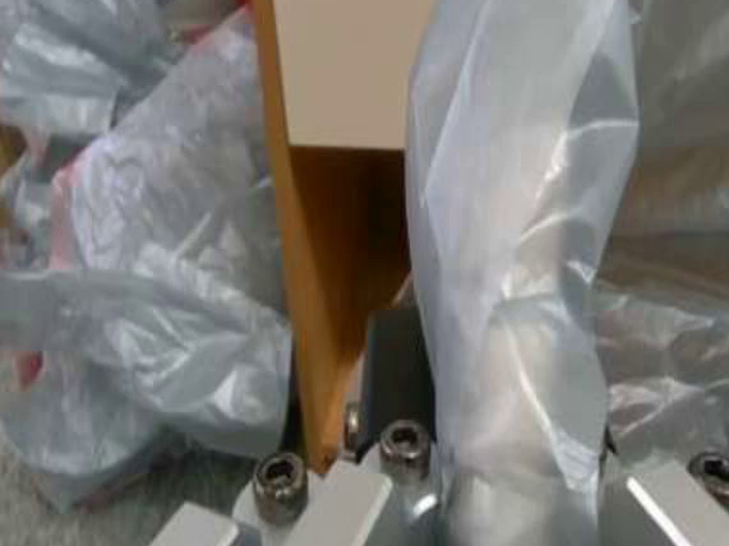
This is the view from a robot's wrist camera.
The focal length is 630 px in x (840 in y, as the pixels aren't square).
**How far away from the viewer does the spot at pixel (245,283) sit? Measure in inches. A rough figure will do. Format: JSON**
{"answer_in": 20}

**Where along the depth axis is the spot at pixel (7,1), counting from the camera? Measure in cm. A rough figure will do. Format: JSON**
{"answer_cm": 75}

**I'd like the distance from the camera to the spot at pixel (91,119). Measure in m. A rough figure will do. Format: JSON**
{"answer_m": 0.69}

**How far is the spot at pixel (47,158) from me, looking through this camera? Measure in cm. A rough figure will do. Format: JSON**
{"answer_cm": 70}

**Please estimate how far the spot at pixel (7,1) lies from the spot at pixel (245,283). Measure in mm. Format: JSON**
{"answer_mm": 476}

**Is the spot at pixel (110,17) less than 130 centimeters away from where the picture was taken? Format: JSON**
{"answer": true}

